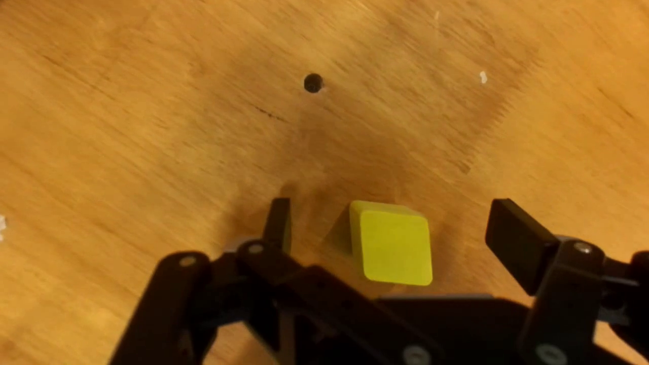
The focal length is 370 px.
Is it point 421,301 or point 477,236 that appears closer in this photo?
point 421,301

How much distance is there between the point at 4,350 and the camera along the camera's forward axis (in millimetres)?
182

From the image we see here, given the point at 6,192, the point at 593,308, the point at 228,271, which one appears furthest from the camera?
the point at 6,192

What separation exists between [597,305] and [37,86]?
239 millimetres

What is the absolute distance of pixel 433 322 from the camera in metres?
0.087

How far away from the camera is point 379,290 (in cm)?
19.7

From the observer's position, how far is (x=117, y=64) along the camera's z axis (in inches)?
7.34

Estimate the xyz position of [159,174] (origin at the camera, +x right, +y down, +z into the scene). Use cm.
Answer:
(-8.4, -0.5, 18.8)

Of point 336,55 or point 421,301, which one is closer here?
point 421,301

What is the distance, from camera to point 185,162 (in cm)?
18.9

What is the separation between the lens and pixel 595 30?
206mm

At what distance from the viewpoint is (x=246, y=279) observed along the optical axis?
0.109 metres

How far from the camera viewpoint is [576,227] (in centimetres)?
20.4

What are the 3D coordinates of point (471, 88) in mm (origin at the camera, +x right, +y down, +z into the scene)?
(78, -51, 200)

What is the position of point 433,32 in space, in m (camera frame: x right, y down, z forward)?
(0.057, -0.081, 0.199)

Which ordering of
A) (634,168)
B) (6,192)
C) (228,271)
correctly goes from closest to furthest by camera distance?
(228,271) → (6,192) → (634,168)

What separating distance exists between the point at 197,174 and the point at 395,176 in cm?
10.2

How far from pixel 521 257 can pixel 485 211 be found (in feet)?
0.223

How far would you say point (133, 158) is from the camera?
0.614ft

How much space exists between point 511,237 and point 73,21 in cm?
22.5

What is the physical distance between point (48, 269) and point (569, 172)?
0.275m

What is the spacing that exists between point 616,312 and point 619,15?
0.178m
